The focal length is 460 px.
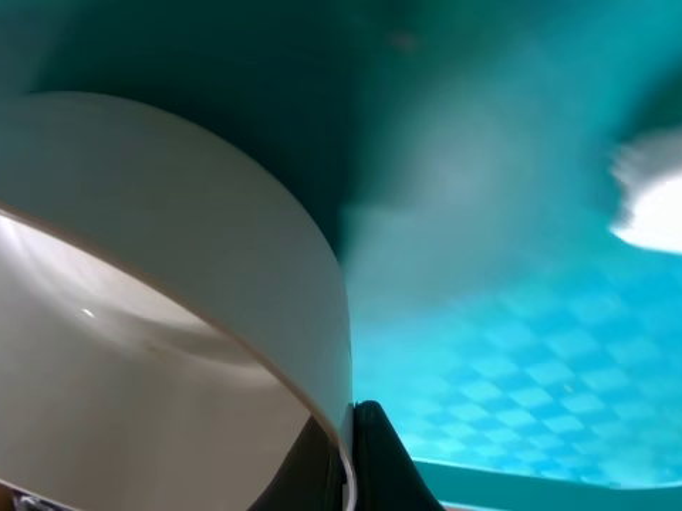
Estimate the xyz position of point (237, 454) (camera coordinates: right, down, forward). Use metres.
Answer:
(-0.031, 0.060, 0.139)

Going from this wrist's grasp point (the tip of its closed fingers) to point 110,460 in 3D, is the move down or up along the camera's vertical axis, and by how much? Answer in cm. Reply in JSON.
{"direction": "down", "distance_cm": 2.8}

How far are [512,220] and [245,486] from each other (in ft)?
0.344

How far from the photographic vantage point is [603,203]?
9.6 centimetres

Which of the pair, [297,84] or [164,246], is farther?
[297,84]

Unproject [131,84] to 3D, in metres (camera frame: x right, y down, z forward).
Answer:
(-0.043, -0.035, 0.094)

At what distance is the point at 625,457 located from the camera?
0.186m

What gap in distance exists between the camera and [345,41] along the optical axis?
81mm

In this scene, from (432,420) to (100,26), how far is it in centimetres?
17.0

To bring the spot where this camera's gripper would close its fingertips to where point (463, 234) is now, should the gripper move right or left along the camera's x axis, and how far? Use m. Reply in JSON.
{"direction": "right", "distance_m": 0.028}

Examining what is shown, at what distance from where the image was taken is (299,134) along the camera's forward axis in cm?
9.6

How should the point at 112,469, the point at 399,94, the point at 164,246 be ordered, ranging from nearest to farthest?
the point at 164,246, the point at 399,94, the point at 112,469

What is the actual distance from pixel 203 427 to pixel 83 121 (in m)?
0.103

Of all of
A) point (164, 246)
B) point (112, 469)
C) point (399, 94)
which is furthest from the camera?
point (112, 469)

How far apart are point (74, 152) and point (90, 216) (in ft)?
0.047

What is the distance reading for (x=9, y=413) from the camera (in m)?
0.127

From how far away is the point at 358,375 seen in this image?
6.63 inches

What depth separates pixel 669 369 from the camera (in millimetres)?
137

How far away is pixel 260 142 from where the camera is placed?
0.325 ft

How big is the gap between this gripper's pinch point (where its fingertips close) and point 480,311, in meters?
0.055

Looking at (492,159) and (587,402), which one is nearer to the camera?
(492,159)

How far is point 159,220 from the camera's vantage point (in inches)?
2.59

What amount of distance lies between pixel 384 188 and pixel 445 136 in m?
0.018

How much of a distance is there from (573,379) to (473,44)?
11.8 cm

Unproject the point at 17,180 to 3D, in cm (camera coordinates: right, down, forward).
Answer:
(-4.3, -1.0, 6.1)

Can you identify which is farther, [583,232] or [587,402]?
[587,402]

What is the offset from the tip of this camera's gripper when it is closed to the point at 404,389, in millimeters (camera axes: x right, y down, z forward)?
(23, 16, 76)
